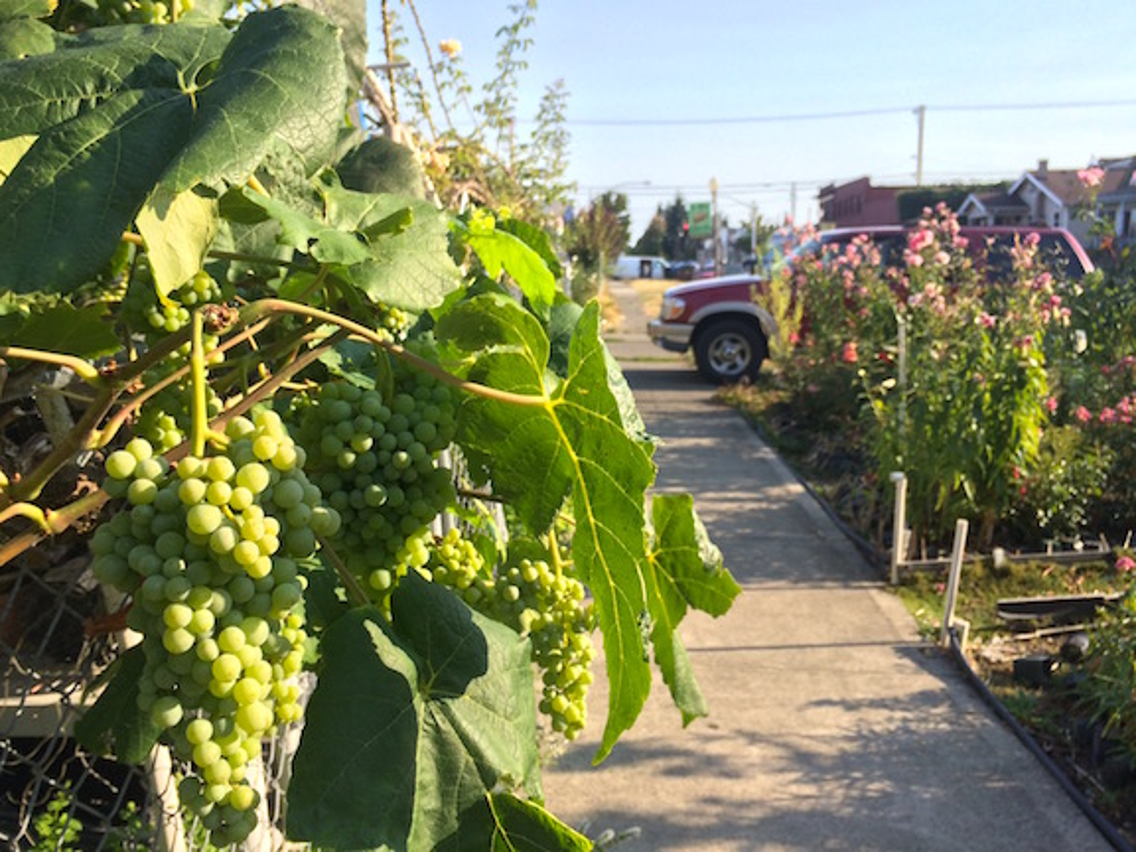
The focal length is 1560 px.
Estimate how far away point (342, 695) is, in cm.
57.7
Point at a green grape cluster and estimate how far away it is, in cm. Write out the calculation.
Pixel: (217, 600)
Endpoints: (221, 845), (229, 426)
Apparent span = sqrt((229 - 221)**2 + (845 - 426)**2) = 419 px
True span ~ 14.5 cm
Depth = focal length * true span / apparent span = 1560 * 14.5 / 419 = 54.0 cm
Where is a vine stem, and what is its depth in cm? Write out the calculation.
Pixel: (391, 348)
Endpoints: (261, 300), (541, 407)
Apparent span = sqrt((541 - 261)**2 + (407 - 300)**2) = 300 px
True span ~ 11.1 cm
Depth = focal length * true span / apparent span = 1560 * 11.1 / 300 = 57.7 cm
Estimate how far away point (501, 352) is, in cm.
60.5
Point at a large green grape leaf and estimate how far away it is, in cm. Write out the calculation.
Pixel: (565, 466)
Endpoints: (494, 296), (639, 710)
Apparent span = sqrt((639 - 494)**2 + (710 - 296)**2) = 439 px
True span ~ 17.0 cm
Depth = focal length * true span / apparent span = 1560 * 17.0 / 439 = 60.4 cm
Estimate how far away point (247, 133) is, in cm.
52.7
